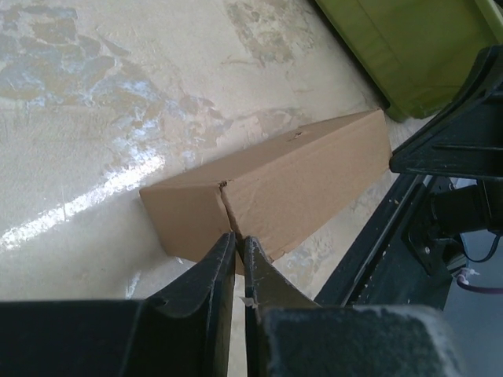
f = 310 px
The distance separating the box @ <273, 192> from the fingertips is 3 centimeters.
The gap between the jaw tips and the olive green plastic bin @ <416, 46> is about 37 centimeters.
